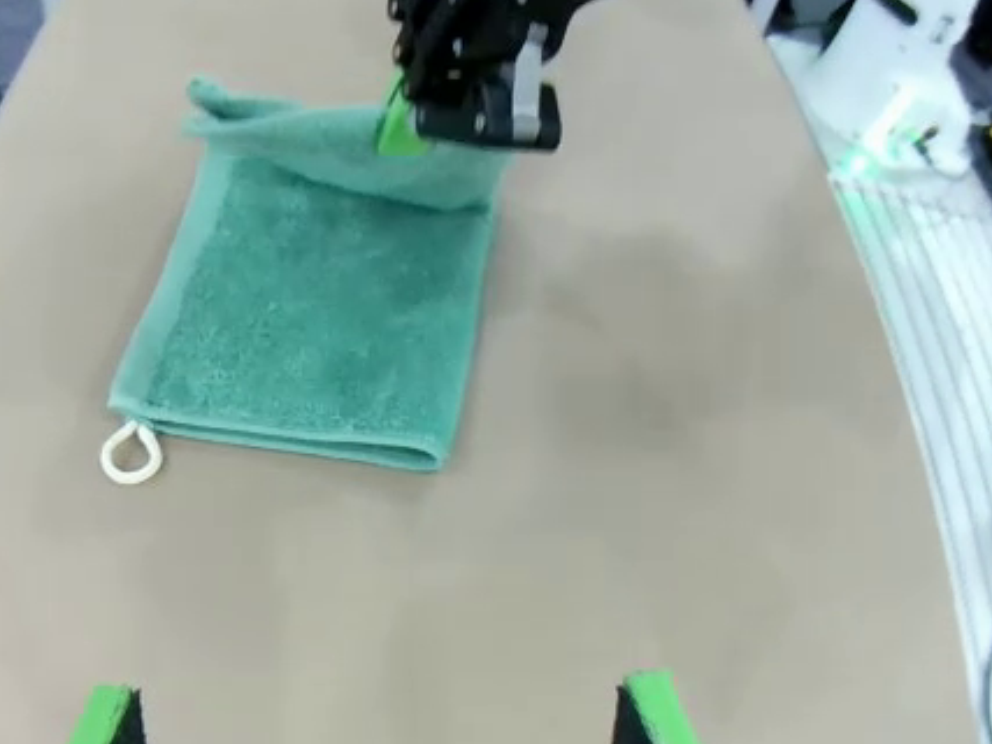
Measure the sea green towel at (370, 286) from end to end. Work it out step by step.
True size ≈ 17.5 cm
Opposite edges: (170, 252), (479, 306)
Size in pixels = √((479 - 170)² + (306 - 252)²) = 314 px
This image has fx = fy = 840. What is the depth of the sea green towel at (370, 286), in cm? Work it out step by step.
Depth = focal length × true size / size in pixels = 840 × 17.5 / 314 = 46.8 cm
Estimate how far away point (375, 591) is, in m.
0.375
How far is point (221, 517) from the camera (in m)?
0.387
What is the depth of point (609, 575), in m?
0.384
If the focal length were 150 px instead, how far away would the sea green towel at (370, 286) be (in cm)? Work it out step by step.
Depth = focal length × true size / size in pixels = 150 × 17.5 / 314 = 8.4 cm
